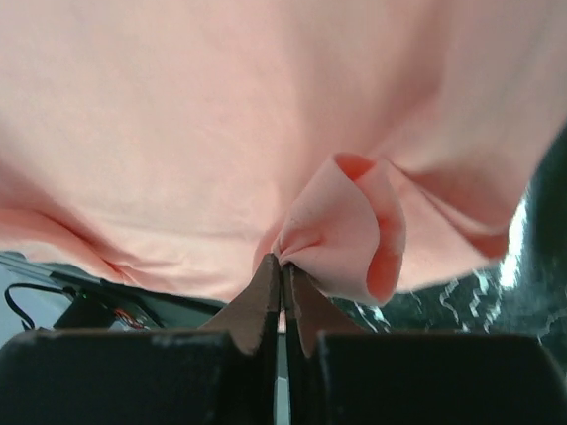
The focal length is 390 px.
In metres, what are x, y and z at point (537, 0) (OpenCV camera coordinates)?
(0.070, -0.058, 0.104)

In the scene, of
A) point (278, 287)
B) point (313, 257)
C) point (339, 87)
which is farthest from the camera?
point (339, 87)

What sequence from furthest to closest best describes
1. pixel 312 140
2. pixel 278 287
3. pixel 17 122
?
pixel 17 122, pixel 312 140, pixel 278 287

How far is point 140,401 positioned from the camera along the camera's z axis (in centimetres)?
3.1

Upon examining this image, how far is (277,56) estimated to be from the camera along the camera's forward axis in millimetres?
152

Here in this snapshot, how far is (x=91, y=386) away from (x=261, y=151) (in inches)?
6.71

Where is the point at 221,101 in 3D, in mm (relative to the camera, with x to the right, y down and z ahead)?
(-29, -52, 182)

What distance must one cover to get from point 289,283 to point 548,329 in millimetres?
175

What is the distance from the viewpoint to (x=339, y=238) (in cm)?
13.8

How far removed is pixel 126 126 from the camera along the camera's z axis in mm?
228

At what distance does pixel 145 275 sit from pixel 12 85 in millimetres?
210

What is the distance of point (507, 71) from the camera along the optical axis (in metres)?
0.121

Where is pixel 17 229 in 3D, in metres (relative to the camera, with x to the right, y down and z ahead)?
(-0.256, 0.016, 0.371)

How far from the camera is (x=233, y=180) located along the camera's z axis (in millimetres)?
223

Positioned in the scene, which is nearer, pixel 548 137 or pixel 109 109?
pixel 548 137

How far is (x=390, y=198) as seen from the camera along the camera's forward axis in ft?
0.482

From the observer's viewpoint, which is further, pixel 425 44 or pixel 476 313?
pixel 476 313

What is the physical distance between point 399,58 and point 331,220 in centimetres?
6.1

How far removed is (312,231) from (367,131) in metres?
0.051

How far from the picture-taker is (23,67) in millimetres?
227

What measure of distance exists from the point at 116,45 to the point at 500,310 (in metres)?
0.240

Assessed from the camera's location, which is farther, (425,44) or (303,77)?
(303,77)

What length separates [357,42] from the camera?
0.134m
